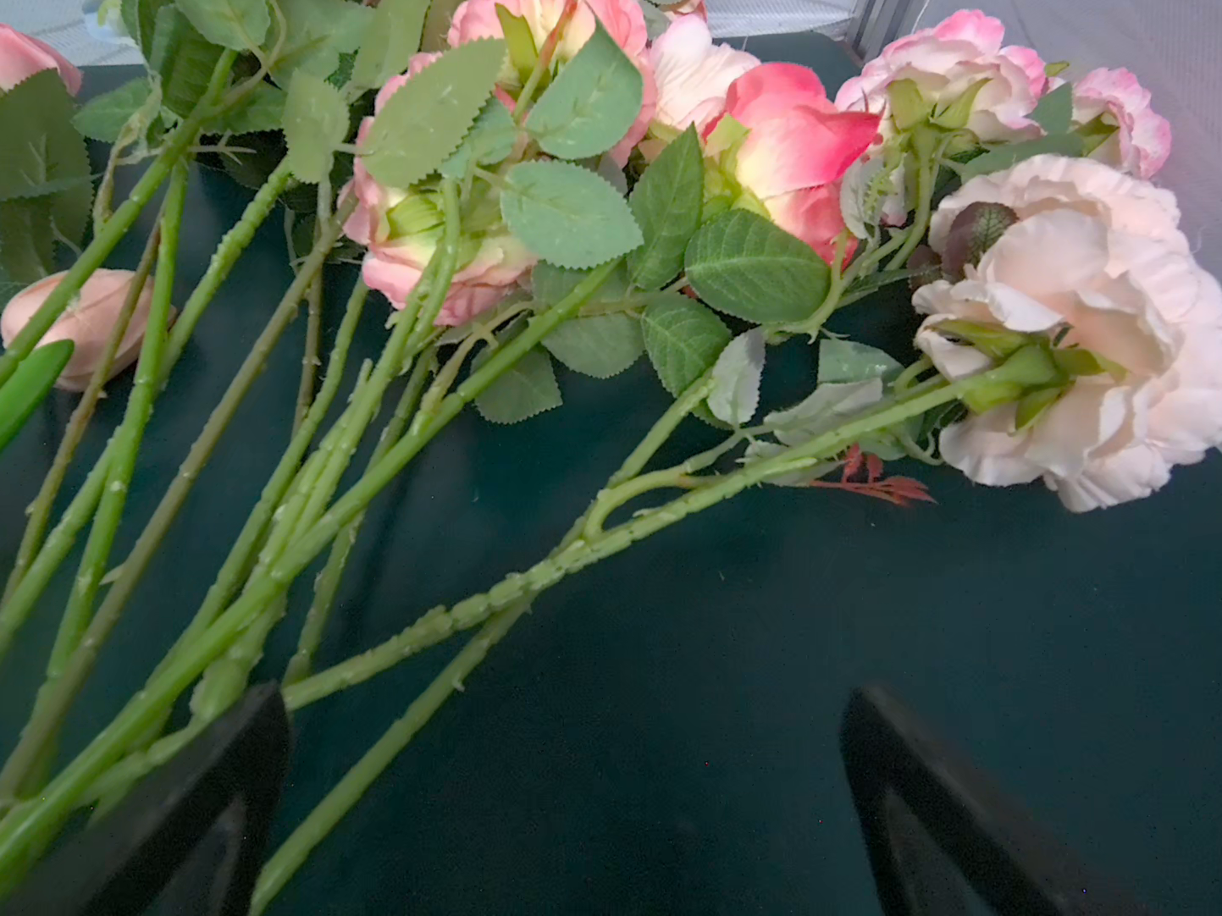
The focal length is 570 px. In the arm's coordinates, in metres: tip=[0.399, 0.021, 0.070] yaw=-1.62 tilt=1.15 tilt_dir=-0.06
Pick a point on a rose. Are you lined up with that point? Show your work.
Rose: at (1094, 268)
Spot straight below the gripper: (554, 768)
Gap right in the image ≈ 0.145 m
Gap up in the image ≈ 0.099 m
Image right, in the arm's axes = (cos(yaw), sin(yaw)) = (cos(-1.62), sin(-1.62)) = (-0.049, -0.999)
Image up, in the arm's axes = (-sin(yaw), cos(yaw)) = (0.999, -0.049)
Move = gap right * image right + gap up * image up = 0.145 * (-0.049, -0.999) + 0.099 * (0.999, -0.049) = (0.092, -0.150) m
Target = tip + move = (0.399, 0.021) + (0.092, -0.150) = (0.491, -0.129) m
Length of the move = sqrt(0.092^2 + (-0.150)^2) = 0.176 m
Lined up (within 0.02 m)? 0.176 >= 0.02, so no
